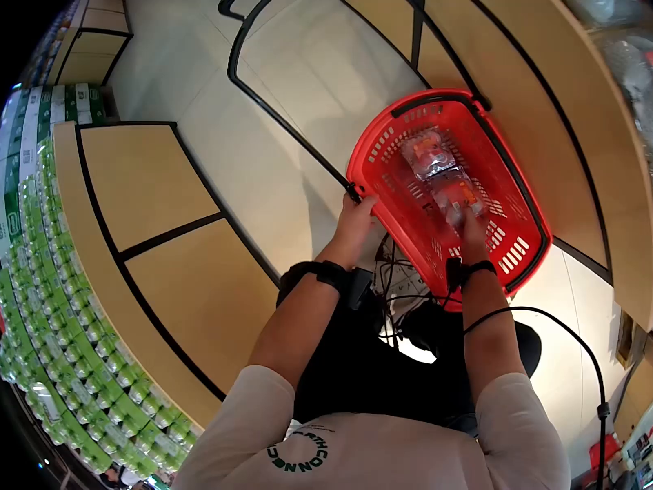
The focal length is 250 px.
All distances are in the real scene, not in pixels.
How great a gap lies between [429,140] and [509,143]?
9.17 inches

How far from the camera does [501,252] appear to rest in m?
0.543

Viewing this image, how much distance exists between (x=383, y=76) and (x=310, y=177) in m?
0.445

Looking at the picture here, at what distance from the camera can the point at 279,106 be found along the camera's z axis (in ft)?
2.604

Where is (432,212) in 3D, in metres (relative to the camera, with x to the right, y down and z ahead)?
(0.349, -0.109, 0.780)

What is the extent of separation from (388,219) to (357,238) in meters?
0.111

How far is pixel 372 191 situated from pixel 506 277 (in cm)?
38.0

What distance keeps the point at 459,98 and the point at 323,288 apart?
436 millimetres

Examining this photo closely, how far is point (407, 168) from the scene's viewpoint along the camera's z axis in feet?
2.487

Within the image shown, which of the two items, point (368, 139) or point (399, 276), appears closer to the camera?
point (368, 139)

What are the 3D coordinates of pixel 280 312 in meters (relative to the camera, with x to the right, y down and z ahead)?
(-0.072, 0.102, 0.372)

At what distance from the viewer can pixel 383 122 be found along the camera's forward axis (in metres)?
0.440

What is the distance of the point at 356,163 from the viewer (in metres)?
0.480

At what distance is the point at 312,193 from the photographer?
0.898 meters

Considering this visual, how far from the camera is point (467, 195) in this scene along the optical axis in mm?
548

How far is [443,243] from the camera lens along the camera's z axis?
0.736 meters

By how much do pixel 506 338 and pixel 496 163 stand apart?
0.364 m

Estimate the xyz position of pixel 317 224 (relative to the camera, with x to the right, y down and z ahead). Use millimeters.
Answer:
(-33, -74, 921)

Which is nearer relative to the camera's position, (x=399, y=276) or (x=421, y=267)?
(x=421, y=267)

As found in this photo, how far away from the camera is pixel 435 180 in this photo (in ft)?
2.228
